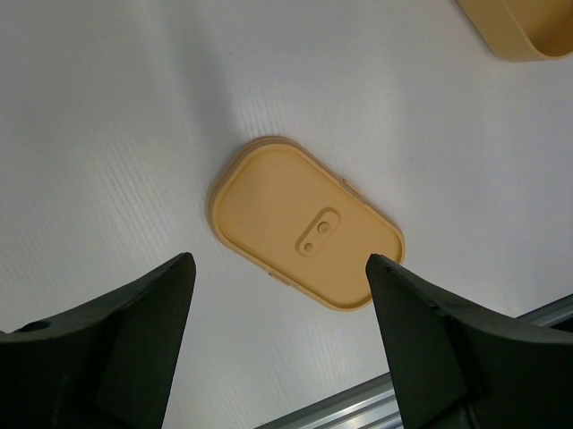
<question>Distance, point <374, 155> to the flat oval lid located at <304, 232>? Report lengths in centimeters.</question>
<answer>8.9</answer>
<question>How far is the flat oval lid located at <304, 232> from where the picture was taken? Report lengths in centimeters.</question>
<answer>29.7</answer>
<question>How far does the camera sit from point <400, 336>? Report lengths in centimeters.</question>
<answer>11.1</answer>
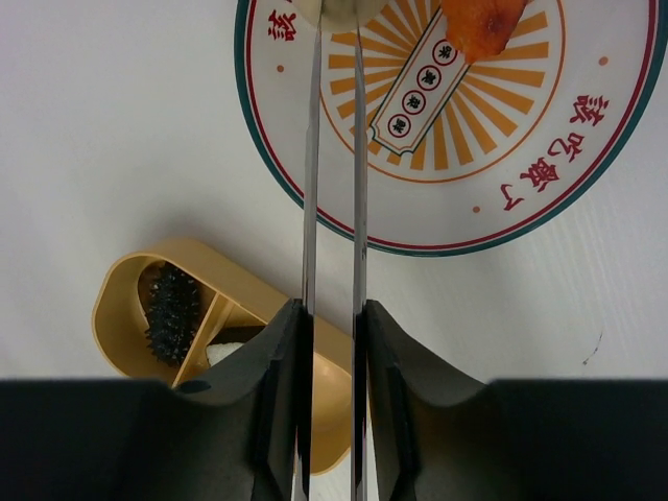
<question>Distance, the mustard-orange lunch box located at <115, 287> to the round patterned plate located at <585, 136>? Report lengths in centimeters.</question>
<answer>29.0</answer>
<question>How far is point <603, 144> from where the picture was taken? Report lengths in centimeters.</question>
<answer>19.7</answer>
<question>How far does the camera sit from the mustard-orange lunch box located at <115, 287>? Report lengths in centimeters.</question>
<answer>26.8</answer>
